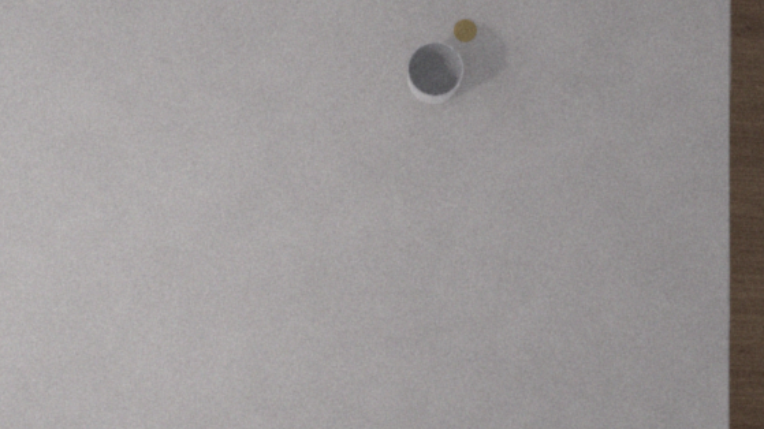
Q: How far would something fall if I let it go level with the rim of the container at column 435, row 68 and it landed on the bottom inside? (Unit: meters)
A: 0.045
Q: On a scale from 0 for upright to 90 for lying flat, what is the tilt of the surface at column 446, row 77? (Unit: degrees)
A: 90
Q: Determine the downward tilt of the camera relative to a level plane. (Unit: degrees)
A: 85
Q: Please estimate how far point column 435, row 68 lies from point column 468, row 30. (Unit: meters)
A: 0.048
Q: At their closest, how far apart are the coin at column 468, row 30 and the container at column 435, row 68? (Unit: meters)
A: 0.022
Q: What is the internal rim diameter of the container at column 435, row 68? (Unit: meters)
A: 0.047
